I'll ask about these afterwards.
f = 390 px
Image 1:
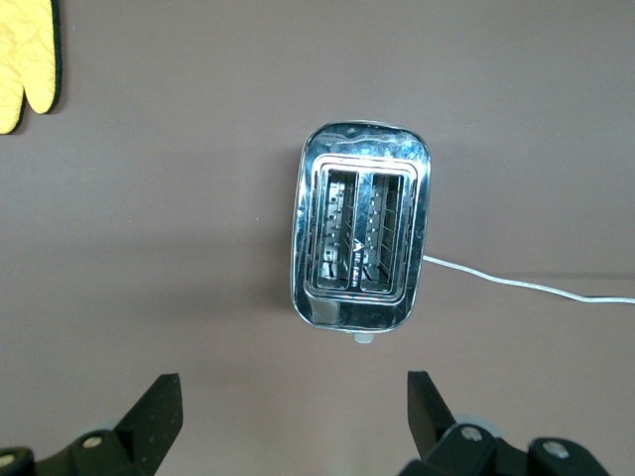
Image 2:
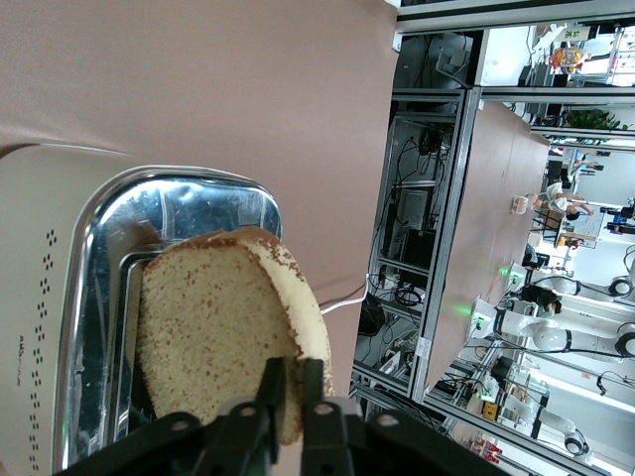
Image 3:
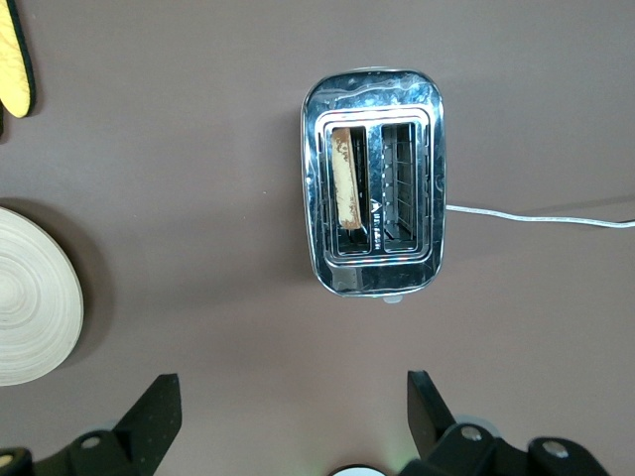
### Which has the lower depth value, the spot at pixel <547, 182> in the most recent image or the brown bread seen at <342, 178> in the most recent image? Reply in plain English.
The brown bread seen at <342, 178> in the most recent image, by the look of it.

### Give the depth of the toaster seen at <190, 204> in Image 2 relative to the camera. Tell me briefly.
8.5 inches or so.

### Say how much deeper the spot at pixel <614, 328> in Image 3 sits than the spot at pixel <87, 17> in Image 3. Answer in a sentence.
That's about 4.3 inches.

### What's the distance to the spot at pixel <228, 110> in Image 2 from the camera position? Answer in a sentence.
Its depth is about 17.5 inches.

